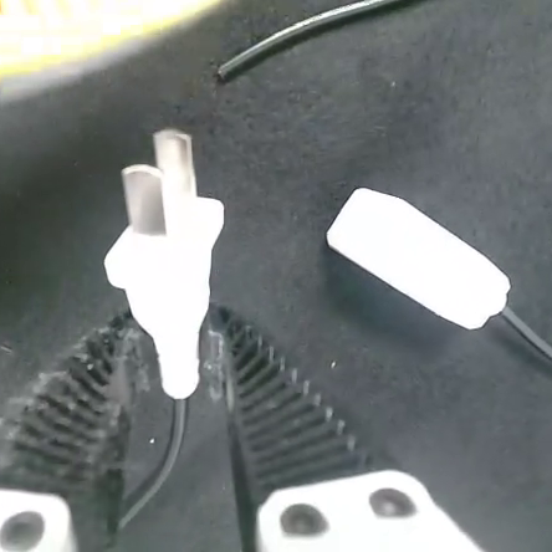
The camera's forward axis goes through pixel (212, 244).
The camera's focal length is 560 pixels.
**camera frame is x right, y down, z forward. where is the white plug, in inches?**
-0.4, 0.1, 4.3

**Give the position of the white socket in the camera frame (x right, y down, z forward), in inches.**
2.2, 0.1, 6.1

